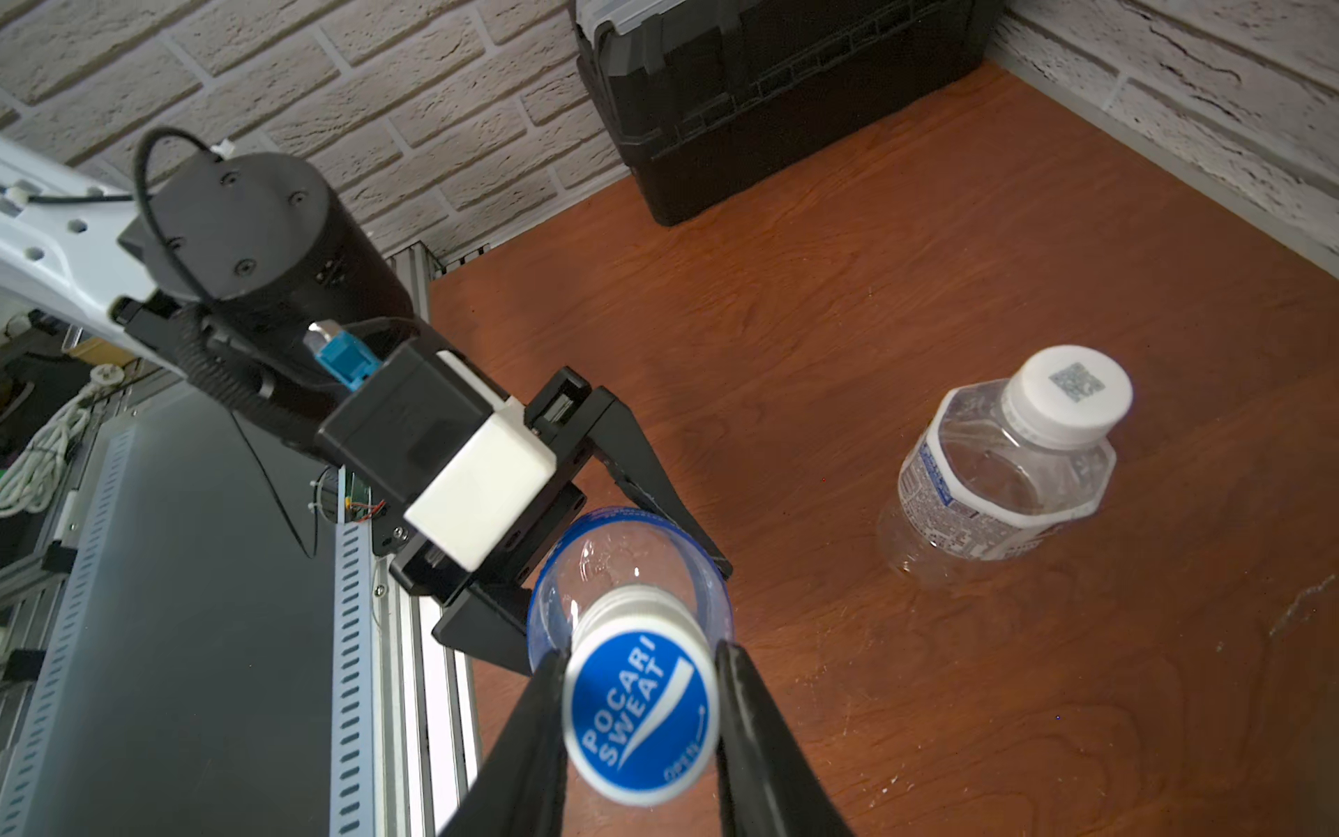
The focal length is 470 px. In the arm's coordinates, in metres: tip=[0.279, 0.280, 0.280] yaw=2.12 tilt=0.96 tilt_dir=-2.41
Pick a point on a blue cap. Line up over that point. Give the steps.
Blue cap: at (640, 713)
Where the gripper would land: (648, 678)
Offset right in the picture ~ 0.003 m
Offset up in the picture ~ -0.005 m
Picture right, in the arm's axes = (cos(yaw), sin(yaw)) = (cos(2.12), sin(2.12)) = (-0.522, 0.853)
Picture up, in the arm's axes = (-sin(yaw), cos(yaw)) = (-0.853, -0.522)
Move = offset right * picture right + offset up * picture up = 0.003 * (-0.522, 0.853) + (-0.005) * (-0.853, -0.522) = (0.003, 0.005) m
New position = tip + move = (0.279, 0.280) + (0.003, 0.005) = (0.282, 0.285) m
Distance to move = sqrt(0.003**2 + 0.005**2) = 0.006 m
Lined up before the move (within 0.02 m)? 0.006 < 0.02, so yes
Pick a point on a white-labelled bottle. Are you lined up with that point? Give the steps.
White-labelled bottle: at (1004, 474)
Where the gripper would land: (648, 678)
Offset right in the picture ~ 0.117 m
Offset up in the picture ~ 0.066 m
Picture right, in the arm's axes = (cos(yaw), sin(yaw)) = (cos(2.12), sin(2.12)) = (-0.522, 0.853)
Picture up, in the arm's axes = (-sin(yaw), cos(yaw)) = (-0.853, -0.522)
Move = offset right * picture right + offset up * picture up = 0.117 * (-0.522, 0.853) + 0.066 * (-0.853, -0.522) = (-0.117, 0.065) m
New position = tip + move = (0.279, 0.280) + (-0.117, 0.065) = (0.162, 0.345) m
Distance to move = sqrt((-0.117)**2 + 0.065**2) = 0.134 m
Lined up (within 0.02 m)? 0.134 >= 0.02, so no
